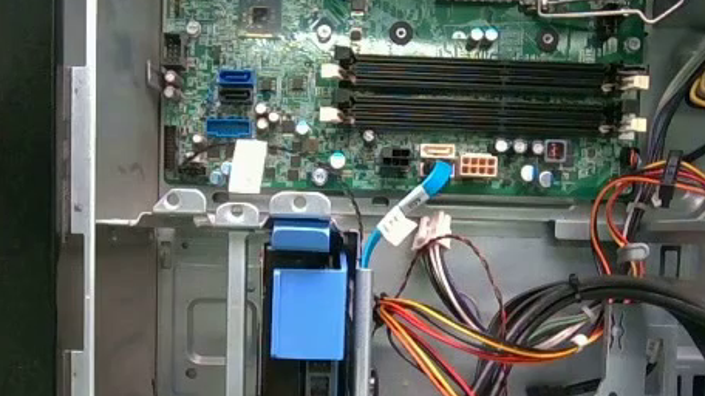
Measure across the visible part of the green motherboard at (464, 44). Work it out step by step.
True span: about 24.2 cm
Opposite edges: (164, 44), (645, 44)
Span in the image = 645 - 164 = 481 px
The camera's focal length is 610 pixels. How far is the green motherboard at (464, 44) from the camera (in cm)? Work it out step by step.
Depth = focal length * true span / span in the image = 610 * 24.2 / 481 = 30.7 cm
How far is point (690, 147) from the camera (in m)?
0.323
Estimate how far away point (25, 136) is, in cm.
15.6
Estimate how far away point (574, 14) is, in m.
0.300
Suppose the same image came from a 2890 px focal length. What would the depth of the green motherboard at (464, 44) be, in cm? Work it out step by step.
Depth = focal length * true span / span in the image = 2890 * 24.2 / 481 = 145.4 cm
